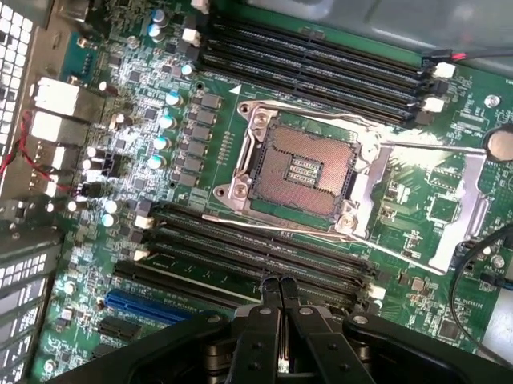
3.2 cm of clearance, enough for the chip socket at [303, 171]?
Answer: No
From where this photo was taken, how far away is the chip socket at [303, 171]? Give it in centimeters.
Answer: It's about 20.2 cm away.
